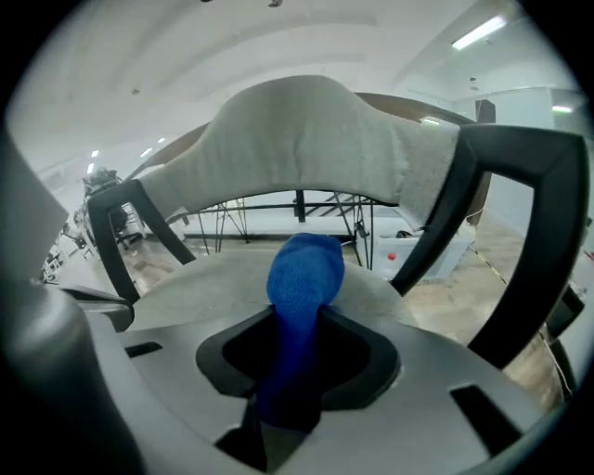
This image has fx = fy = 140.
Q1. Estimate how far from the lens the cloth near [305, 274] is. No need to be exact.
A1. 4 in.

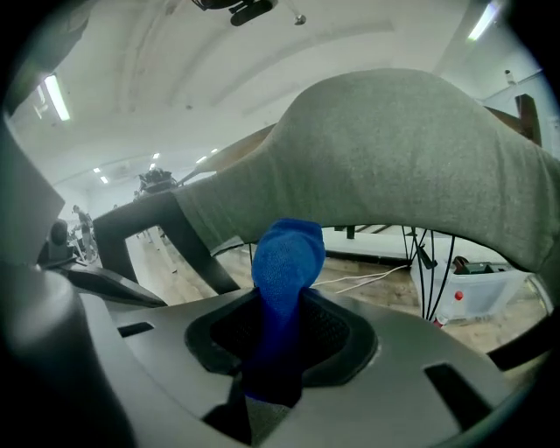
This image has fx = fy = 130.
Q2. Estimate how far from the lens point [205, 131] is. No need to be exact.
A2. 133 in.

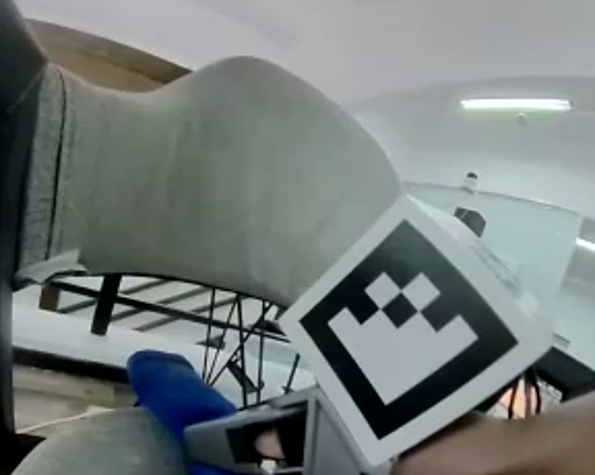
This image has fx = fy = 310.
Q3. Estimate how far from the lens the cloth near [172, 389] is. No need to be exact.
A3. 7 in.

